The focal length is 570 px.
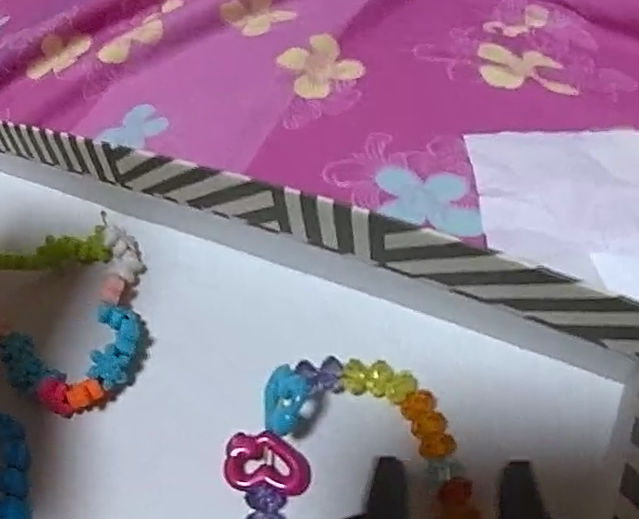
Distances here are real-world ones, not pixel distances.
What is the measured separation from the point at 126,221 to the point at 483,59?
0.172 metres

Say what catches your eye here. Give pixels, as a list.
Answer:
- rainbow bracelet [420,412]

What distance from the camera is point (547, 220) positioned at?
0.595ft

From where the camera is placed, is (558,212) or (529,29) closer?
(558,212)

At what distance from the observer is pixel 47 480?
15.0 centimetres

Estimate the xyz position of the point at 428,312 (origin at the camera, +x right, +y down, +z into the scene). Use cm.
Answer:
(3.2, 1.5, 16.1)

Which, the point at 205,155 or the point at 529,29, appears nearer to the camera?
the point at 205,155

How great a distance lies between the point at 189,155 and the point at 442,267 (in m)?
0.134

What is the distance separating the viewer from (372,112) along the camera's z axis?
0.763 feet

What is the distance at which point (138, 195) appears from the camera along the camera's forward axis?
194mm

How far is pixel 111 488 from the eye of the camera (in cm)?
14.6

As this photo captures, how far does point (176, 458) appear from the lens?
148 millimetres

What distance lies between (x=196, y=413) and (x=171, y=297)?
4.3 cm

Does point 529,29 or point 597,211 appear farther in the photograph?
point 529,29

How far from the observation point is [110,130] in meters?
0.259

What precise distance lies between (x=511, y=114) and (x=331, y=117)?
0.075 metres

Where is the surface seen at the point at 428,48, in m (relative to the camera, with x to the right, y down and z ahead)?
(0.048, -0.103, 0.257)

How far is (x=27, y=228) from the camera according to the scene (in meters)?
0.219
